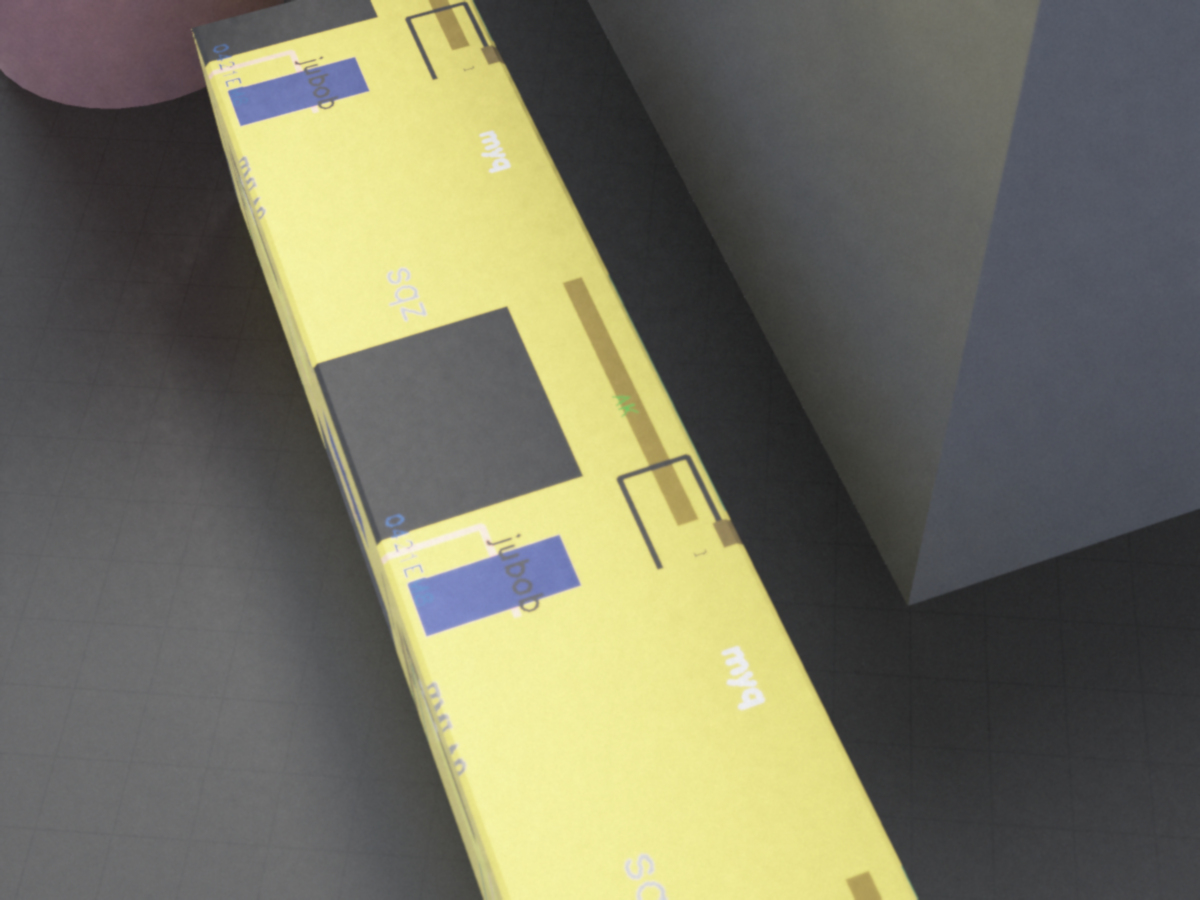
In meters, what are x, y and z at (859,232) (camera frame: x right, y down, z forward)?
(0.035, -0.029, 0.248)

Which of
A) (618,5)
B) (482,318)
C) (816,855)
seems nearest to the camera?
(816,855)

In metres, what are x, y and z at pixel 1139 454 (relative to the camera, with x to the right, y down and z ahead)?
(0.077, 0.001, 0.263)

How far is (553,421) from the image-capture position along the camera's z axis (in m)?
0.247

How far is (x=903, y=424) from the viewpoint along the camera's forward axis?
0.254 metres

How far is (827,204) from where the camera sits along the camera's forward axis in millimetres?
257

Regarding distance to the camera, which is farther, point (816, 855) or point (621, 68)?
point (621, 68)

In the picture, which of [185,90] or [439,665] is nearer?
[439,665]

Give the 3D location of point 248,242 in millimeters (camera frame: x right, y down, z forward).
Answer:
(-61, -36, 320)

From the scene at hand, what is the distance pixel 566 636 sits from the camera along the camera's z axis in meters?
0.228

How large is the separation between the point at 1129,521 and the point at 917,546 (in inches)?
1.50

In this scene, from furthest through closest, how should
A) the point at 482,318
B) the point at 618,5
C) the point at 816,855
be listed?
1. the point at 618,5
2. the point at 482,318
3. the point at 816,855

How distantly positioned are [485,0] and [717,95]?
8.1cm

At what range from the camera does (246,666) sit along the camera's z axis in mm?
272

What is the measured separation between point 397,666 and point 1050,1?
13.9 centimetres

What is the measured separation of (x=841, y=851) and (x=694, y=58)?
13.9 cm

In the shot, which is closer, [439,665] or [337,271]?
[439,665]

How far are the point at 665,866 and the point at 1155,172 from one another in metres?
0.096

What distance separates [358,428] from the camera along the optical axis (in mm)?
247

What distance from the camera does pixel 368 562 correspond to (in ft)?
0.893

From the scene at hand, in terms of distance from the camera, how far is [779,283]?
28.9 cm

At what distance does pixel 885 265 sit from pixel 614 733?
7.1 cm

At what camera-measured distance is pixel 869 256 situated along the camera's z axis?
247 mm
